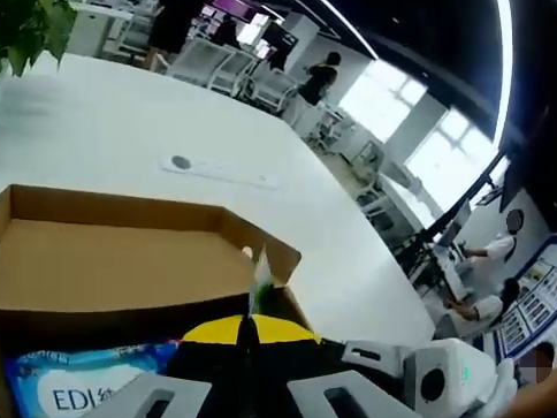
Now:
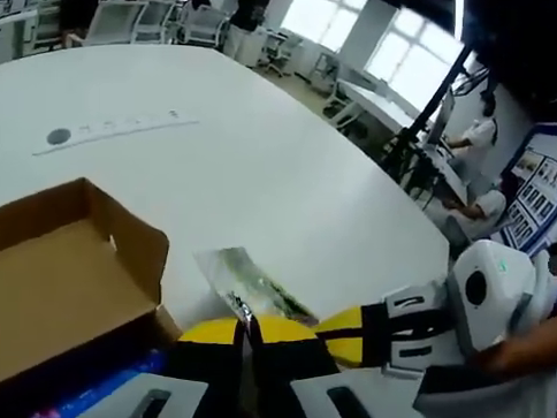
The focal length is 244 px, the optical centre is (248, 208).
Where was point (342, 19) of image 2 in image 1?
[395, 110]
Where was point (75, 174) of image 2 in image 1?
[197, 198]
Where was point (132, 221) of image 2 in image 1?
[277, 244]
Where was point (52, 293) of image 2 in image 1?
[217, 267]
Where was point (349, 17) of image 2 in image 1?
[402, 110]
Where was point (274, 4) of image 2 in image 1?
[338, 82]
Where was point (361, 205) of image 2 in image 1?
[374, 281]
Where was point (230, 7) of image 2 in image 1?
[298, 75]
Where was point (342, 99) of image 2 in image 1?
[377, 191]
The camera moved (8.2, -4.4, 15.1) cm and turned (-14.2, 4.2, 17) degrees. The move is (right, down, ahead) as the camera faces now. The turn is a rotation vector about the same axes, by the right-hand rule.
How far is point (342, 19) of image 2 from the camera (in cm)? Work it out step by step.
Match in image 1: (395, 110)
Lens distortion: too large to triangulate
Depth ~ 350.7 cm
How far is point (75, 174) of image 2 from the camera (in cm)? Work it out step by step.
Match in image 1: (197, 198)
Lens distortion: too large to triangulate
Depth ~ 24.5 cm
